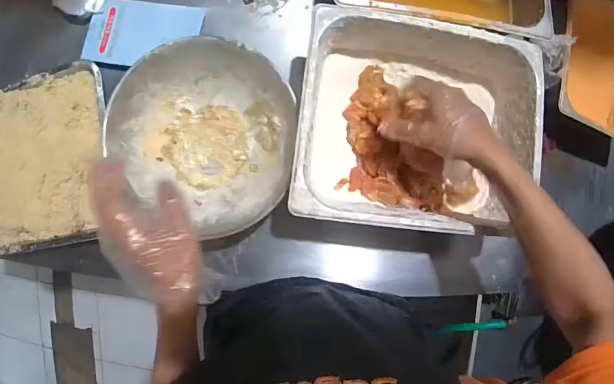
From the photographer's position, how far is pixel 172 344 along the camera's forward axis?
398 mm

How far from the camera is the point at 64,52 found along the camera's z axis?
59.0 cm

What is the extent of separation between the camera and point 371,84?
0.581m

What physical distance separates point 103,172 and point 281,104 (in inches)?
10.44

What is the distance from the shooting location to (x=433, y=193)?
580mm

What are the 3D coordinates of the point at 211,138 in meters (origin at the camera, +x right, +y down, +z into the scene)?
(-0.145, -0.081, 0.623)

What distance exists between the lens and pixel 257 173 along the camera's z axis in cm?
60.8

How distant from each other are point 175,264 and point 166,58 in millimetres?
307

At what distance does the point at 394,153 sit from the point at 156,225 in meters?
0.343

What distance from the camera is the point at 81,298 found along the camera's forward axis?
1.459m

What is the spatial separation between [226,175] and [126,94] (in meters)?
0.192

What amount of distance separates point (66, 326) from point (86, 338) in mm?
98

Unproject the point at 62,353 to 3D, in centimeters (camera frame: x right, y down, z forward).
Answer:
(-100.7, 69.7, 143.3)

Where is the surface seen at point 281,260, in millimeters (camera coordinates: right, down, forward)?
(-39, 108, 652)

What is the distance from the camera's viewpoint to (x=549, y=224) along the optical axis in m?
0.363

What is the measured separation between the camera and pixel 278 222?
637 millimetres

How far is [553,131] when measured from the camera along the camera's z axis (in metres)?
0.835

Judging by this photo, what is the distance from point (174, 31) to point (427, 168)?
0.443 metres
